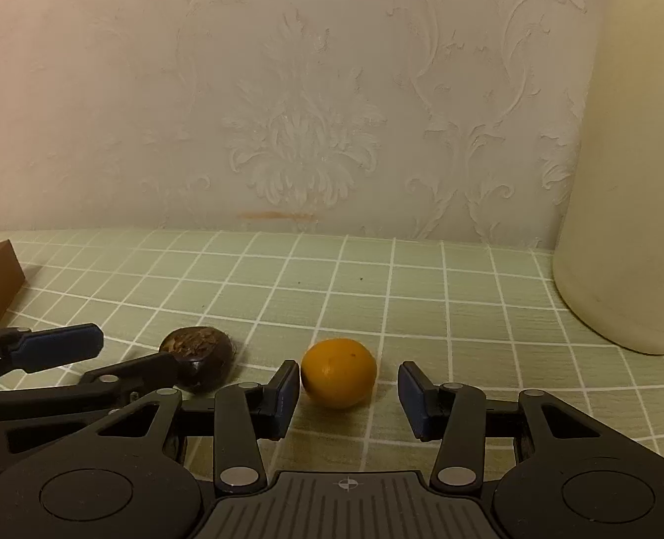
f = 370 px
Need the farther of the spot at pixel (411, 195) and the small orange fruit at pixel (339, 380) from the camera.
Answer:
The spot at pixel (411, 195) is further away.
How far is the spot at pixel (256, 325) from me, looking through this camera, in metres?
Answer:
0.219 m, roughly.
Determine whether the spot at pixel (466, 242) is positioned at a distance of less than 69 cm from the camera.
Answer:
yes
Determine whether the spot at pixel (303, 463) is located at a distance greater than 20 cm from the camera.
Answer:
no
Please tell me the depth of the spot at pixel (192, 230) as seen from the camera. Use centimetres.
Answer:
The camera is 32.9 cm from the spot at pixel (192, 230).
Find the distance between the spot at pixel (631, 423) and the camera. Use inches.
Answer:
Roughly 5.2 in.
